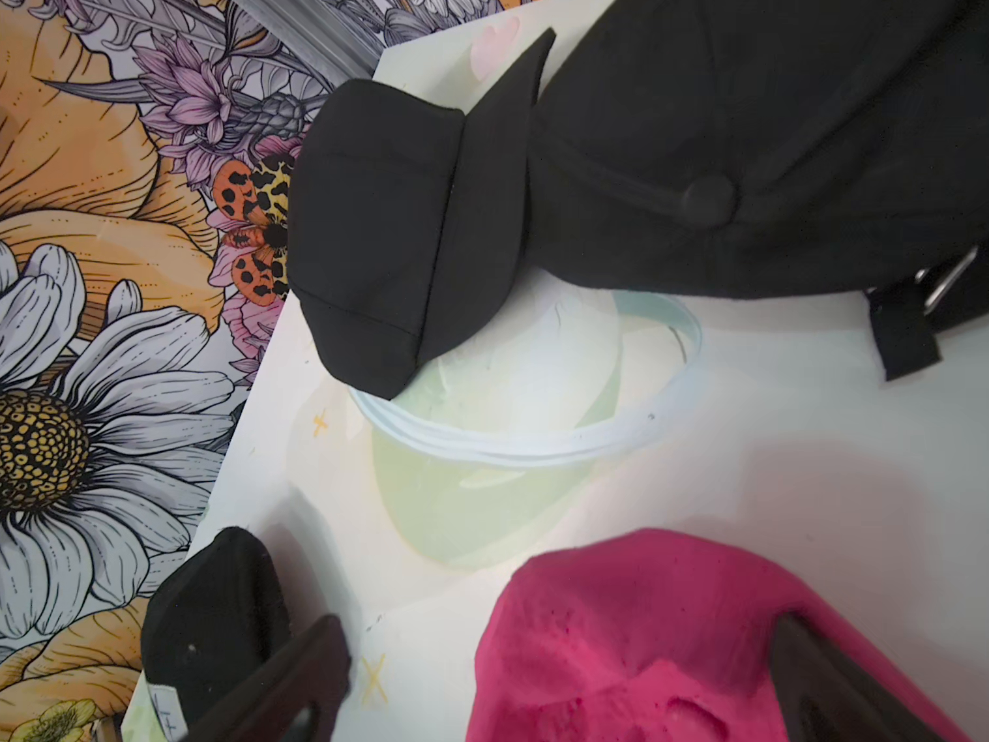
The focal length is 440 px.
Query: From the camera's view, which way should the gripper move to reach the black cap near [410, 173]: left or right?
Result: left
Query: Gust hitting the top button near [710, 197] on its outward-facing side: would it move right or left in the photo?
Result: left
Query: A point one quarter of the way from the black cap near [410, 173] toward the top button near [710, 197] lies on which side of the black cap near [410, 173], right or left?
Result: right
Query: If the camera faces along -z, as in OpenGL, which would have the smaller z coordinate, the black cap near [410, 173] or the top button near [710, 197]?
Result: the black cap
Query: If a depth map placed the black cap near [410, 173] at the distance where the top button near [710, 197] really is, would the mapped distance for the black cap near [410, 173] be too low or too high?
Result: too low
